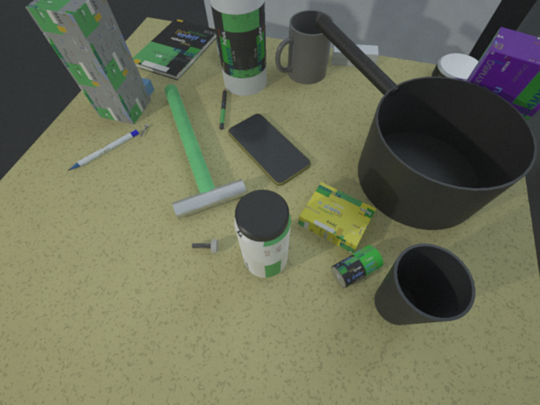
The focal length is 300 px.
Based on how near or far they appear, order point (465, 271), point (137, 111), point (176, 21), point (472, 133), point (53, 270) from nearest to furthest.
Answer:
point (465, 271) < point (53, 270) < point (472, 133) < point (137, 111) < point (176, 21)

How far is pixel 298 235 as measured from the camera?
0.44 m

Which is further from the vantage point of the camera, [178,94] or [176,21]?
[176,21]

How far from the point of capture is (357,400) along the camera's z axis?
341 millimetres

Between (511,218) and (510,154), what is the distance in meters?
0.10

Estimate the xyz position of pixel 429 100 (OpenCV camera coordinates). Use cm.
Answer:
(25.4, -16.2, 47.7)

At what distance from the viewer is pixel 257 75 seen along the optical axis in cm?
56.8

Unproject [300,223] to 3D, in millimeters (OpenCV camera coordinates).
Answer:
(45, 31, 446)

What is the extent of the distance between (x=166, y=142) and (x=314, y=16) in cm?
36.7

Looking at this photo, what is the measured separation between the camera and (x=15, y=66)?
1.73m

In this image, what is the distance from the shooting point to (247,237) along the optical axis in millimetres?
307

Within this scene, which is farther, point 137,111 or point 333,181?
point 137,111

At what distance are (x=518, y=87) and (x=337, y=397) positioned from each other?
0.48 metres

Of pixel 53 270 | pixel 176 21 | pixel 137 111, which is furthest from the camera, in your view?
pixel 176 21

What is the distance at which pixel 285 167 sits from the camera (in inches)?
19.57

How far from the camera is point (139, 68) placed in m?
0.64

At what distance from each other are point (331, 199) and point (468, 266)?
0.21m

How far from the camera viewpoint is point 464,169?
0.49 metres

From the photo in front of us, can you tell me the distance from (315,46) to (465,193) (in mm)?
361

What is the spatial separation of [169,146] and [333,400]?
455 mm

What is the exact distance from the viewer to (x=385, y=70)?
0.63m

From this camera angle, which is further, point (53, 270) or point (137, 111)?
point (137, 111)

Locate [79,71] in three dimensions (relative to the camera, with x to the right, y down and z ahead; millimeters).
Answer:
(-304, -209, 478)
